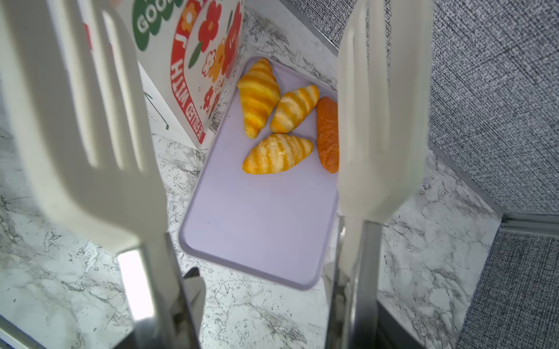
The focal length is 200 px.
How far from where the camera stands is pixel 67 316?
29.2 centimetres

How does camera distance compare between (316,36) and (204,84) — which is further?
(316,36)

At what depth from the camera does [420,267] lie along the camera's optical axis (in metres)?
0.43

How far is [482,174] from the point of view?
48.9 centimetres

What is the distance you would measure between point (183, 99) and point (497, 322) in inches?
29.99

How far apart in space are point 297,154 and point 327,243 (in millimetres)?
174

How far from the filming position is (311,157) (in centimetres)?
40.4

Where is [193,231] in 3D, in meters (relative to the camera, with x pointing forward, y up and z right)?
(0.340, -0.104, -0.135)

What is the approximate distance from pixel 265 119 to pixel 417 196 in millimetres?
387

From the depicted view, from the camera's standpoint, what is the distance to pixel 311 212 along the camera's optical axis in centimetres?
38.7

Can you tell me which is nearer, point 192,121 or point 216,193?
point 192,121

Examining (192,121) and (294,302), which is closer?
(192,121)

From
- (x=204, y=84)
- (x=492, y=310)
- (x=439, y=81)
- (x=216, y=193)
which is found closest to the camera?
(x=204, y=84)

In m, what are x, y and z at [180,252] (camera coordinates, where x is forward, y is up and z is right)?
(0.333, -0.135, -0.155)

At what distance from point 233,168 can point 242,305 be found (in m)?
0.23

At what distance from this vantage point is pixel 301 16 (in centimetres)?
46.2

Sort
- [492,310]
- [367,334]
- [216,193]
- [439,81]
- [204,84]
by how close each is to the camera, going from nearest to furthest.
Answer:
1. [367,334]
2. [204,84]
3. [216,193]
4. [439,81]
5. [492,310]

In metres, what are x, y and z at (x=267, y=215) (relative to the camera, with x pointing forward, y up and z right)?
(0.369, -0.083, -0.008)

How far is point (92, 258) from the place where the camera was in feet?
1.01

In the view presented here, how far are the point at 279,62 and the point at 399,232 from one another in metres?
0.43

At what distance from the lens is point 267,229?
36.6 cm

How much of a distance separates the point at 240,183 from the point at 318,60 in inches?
12.34

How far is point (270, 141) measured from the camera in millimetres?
352
